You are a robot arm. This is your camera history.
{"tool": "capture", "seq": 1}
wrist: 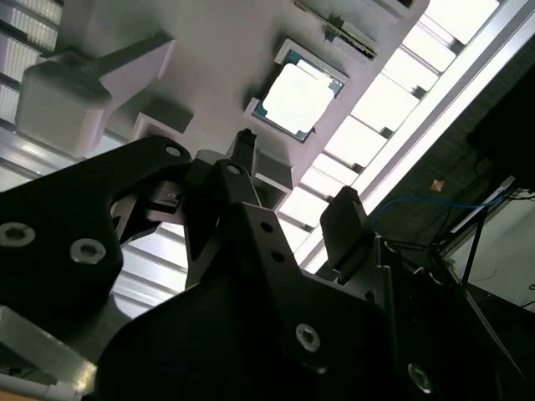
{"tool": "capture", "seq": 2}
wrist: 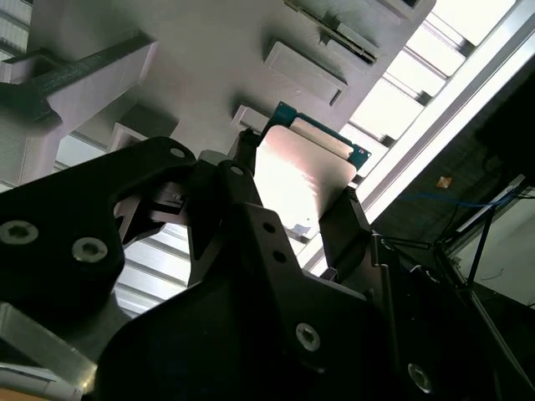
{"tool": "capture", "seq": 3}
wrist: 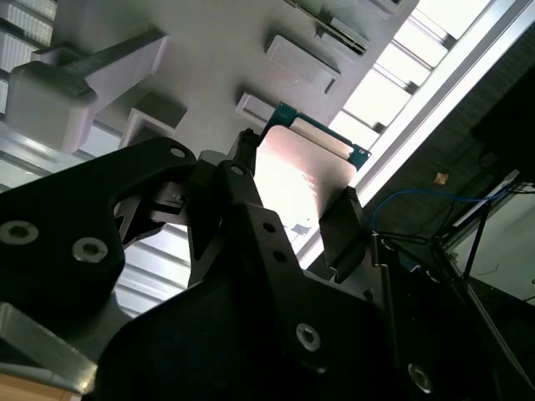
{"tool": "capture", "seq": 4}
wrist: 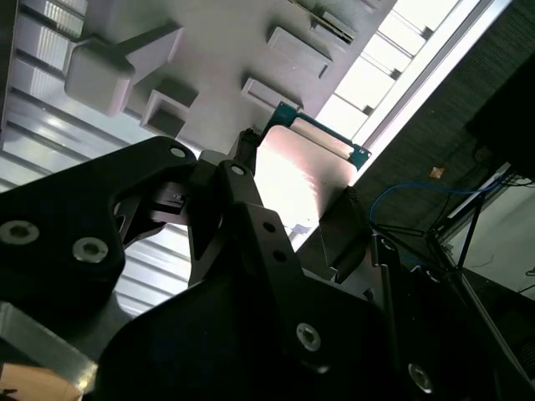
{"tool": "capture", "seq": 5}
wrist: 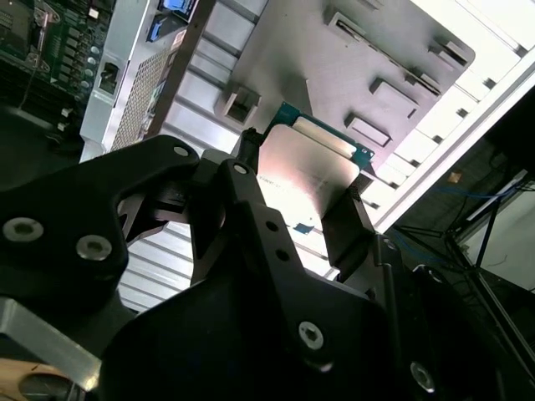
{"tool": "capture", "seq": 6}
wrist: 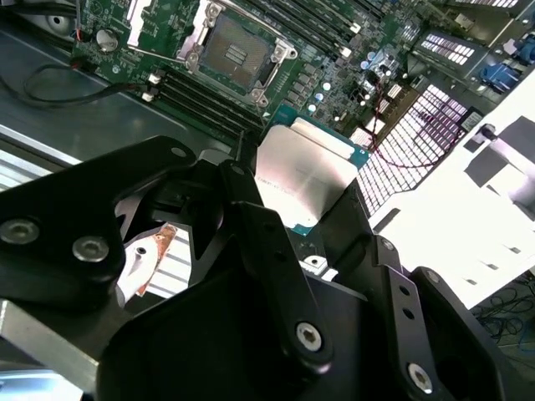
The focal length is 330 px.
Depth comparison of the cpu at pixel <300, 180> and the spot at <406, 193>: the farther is the spot at <406, 193>.
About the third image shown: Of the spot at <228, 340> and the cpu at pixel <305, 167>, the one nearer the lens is the spot at <228, 340>.
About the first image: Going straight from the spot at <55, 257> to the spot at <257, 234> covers 45 millimetres.
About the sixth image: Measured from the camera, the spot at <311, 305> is 73 millimetres away.
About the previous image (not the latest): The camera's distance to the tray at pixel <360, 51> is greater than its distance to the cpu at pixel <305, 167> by 193 millimetres.
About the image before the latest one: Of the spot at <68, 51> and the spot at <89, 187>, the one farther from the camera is the spot at <68, 51>.
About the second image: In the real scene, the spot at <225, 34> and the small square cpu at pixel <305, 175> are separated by 124 millimetres, point to point.
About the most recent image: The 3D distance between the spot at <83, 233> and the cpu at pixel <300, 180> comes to 97 millimetres.
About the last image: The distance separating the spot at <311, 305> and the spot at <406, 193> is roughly 190 millimetres.
